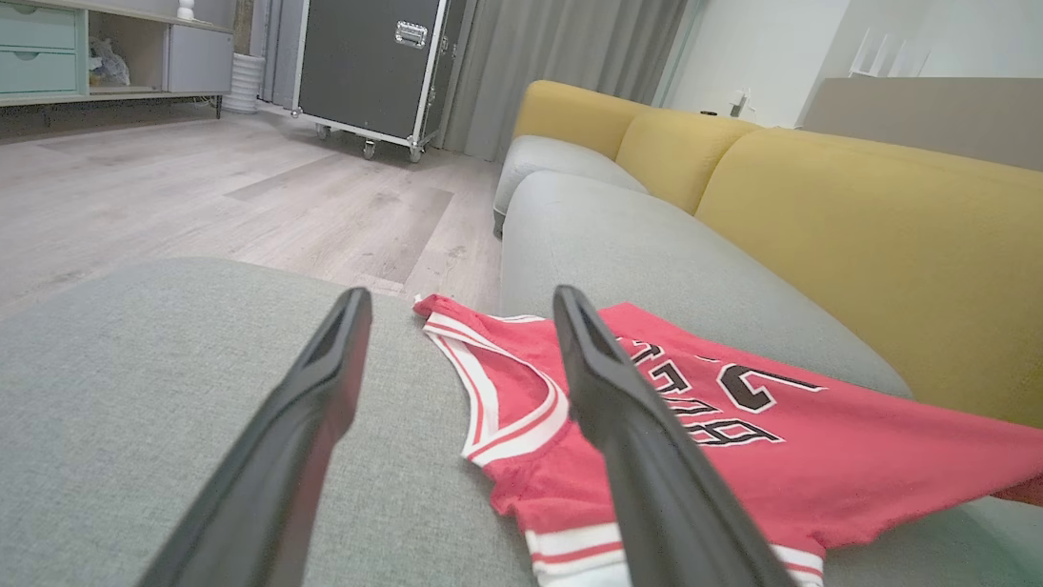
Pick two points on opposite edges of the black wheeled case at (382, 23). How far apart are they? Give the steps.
True size ≈ 71.1 cm
Endpoints: (305, 12), (442, 33)
Size in the image = √((442 − 305)² + (33 − 12)²) = 139 px
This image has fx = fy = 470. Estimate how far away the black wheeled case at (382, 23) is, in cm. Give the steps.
Depth = focal length × true size ÷ size in the image = 470 × 71.1 ÷ 139 = 240.4 cm
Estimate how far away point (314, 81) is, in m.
2.465
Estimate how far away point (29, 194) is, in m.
1.237
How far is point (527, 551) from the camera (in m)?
0.220
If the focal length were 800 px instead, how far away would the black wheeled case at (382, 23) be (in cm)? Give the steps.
Depth = focal length × true size ÷ size in the image = 800 × 71.1 ÷ 139 = 409.2 cm
